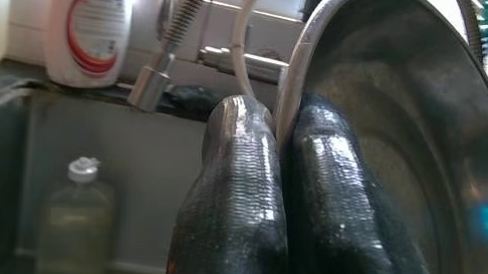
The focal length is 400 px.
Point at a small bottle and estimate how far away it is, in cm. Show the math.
Position in the image: (73, 251)
Edges: (41, 225), (109, 233)
Size in the image = √((109 - 41)² + (233 - 225)²) = 68 px
Real size ≈ 7.4 cm
Depth = focal length · real size / size in the image = 400 · 7.4 / 68 = 43.5 cm
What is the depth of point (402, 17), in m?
0.171
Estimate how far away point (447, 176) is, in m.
0.208
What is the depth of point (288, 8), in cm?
53.4
